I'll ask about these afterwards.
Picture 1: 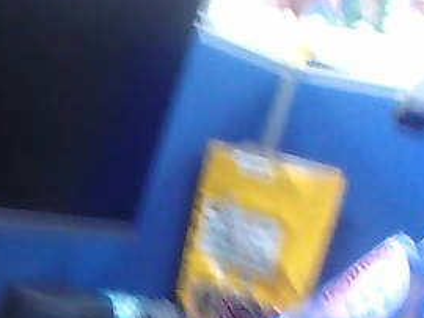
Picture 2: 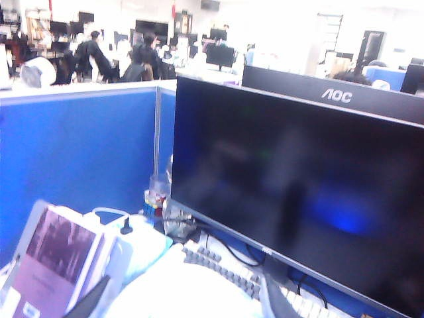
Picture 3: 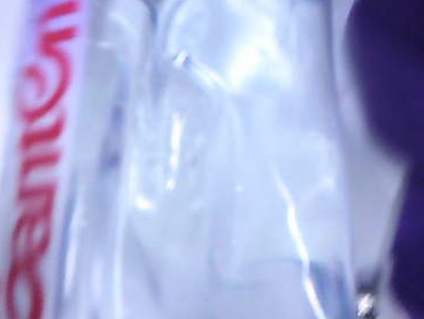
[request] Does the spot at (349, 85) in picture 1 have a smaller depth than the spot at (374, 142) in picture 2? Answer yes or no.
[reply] no
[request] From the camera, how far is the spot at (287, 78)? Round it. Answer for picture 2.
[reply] approximately 89 cm
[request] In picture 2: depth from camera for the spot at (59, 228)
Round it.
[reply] approximately 57 cm
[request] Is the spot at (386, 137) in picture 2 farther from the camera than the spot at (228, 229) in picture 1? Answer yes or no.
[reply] no
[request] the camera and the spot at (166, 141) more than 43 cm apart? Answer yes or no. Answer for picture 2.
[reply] yes
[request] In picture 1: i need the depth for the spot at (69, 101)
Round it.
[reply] approximately 69 cm
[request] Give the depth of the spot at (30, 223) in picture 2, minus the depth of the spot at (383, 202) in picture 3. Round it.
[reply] 43 cm
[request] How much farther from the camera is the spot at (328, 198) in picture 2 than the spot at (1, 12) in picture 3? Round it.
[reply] 43 cm
